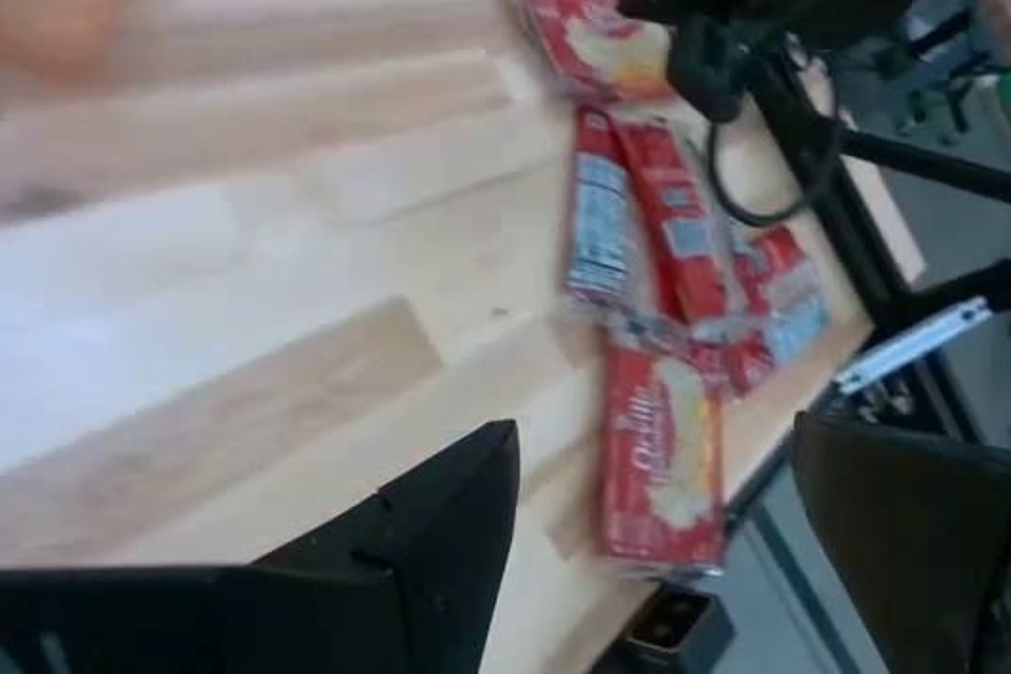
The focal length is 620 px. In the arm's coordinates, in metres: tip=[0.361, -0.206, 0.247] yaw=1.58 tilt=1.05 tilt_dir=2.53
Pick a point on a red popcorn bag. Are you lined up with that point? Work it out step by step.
Red popcorn bag: at (661, 455)
Going straight down, the gripper lands at: (221, 548)
Gap right in the image ≈ 0.249 m
Gap up in the image ≈ 0.078 m
Image right, in the arm's axes = (cos(yaw), sin(yaw)) = (cos(1.58), sin(1.58)) = (-0.009, 1.000)
Image up, in the arm's axes = (-sin(yaw), cos(yaw)) = (-1.000, -0.009)
Move = gap right × image right + gap up × image up = 0.249 × (-0.009, 1.000) + 0.078 × (-1.000, -0.009) = (-0.080, 0.248) m
Goal = tip + move = (0.361, -0.206) + (-0.080, 0.248) = (0.281, 0.042) m
Length of the move = √((-0.080)² + 0.248²) = 0.261 m
Lined up (within 0.02 m)? 0.261 ≥ 0.02, so no
